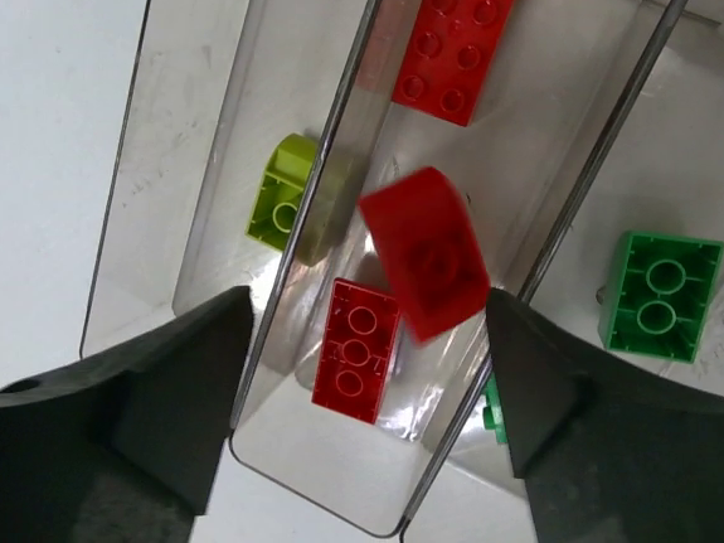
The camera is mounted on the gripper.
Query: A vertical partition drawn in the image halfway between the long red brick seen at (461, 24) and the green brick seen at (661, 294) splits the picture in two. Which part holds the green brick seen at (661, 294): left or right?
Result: right
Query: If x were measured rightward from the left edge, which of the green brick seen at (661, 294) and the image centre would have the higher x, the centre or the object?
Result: the object
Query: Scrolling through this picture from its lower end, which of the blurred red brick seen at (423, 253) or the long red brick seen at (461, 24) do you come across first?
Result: the blurred red brick
